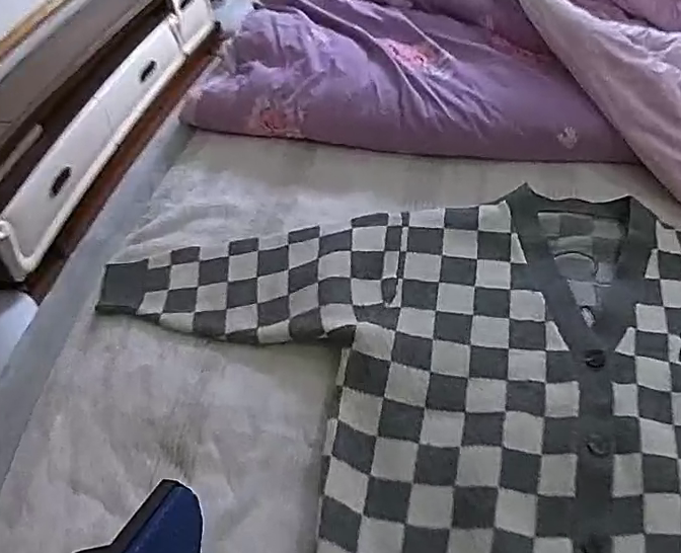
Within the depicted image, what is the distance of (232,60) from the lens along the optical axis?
3.837 ft

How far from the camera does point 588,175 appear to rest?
92.9 cm

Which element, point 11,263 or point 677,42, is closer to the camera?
point 677,42

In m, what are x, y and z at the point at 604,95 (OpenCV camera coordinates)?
(0.412, -0.298, 0.905)

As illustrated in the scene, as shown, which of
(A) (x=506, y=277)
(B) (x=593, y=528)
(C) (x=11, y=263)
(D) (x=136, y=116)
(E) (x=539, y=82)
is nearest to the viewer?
(B) (x=593, y=528)

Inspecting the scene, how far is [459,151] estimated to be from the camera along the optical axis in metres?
0.98

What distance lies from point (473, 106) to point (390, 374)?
49.5cm

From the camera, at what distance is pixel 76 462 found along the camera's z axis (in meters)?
0.70

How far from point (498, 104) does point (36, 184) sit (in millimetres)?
1276

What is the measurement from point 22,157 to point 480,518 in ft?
5.16

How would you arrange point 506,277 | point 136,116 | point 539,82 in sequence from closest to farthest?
point 506,277 < point 539,82 < point 136,116

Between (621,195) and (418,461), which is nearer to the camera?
(418,461)

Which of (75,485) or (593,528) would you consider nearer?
(593,528)

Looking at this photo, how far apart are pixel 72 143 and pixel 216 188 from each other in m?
0.98

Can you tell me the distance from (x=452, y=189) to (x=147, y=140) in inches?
57.97

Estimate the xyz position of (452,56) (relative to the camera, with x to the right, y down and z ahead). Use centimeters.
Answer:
(19.1, -40.2, 106.8)

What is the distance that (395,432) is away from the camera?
0.67m

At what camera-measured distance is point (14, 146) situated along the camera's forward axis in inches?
60.34

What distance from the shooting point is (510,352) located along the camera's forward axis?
720 millimetres

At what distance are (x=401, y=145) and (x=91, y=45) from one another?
1.33 m

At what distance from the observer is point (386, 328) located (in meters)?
0.75

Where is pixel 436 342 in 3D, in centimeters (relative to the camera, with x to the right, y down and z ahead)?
(11.5, 8.0, 74.3)

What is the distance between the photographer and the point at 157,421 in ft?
2.38
